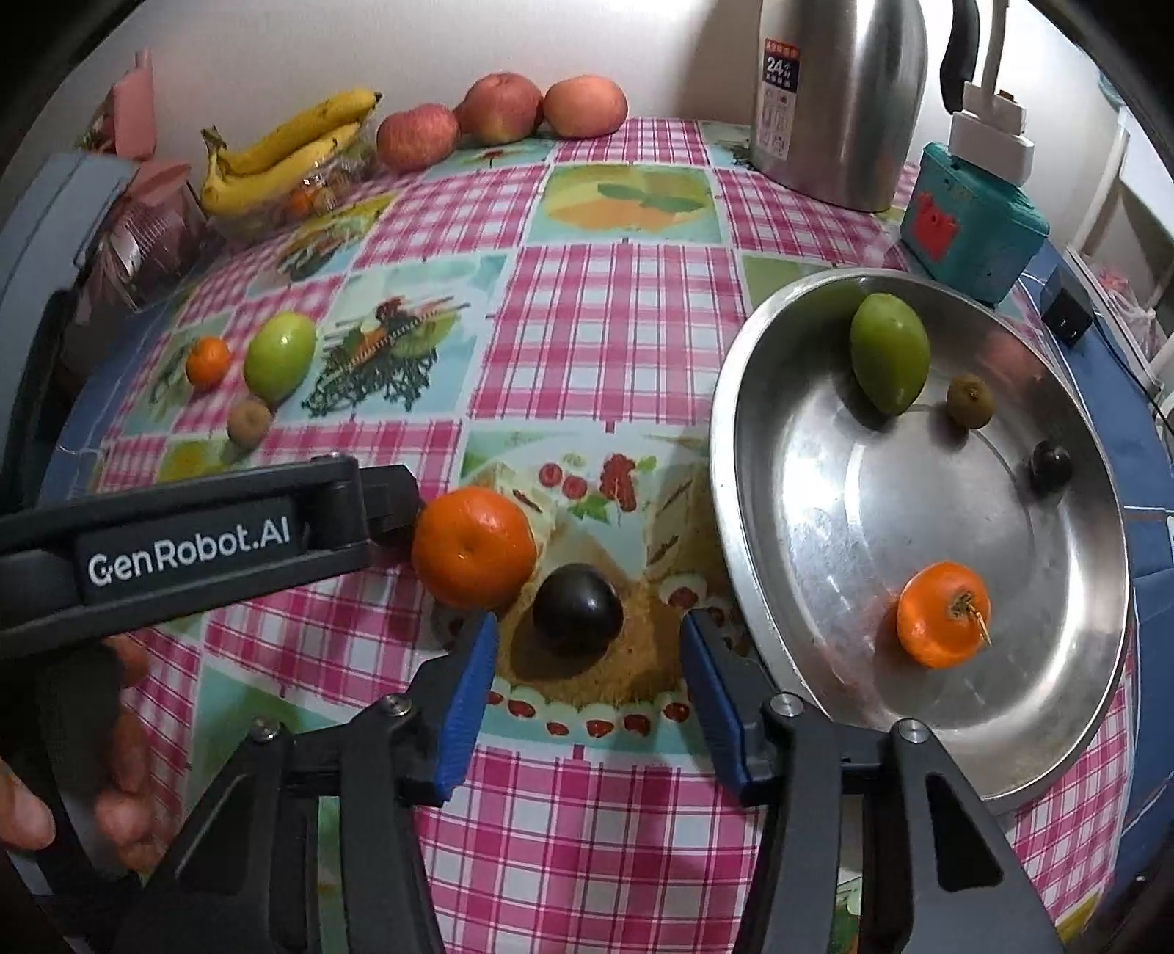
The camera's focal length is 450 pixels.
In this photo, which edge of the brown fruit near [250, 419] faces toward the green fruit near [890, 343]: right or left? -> right
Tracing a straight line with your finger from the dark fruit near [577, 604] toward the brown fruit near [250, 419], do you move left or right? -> left
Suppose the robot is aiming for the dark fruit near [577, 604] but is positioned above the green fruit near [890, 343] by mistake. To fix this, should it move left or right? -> left
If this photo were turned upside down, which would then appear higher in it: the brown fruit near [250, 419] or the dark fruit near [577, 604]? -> the dark fruit
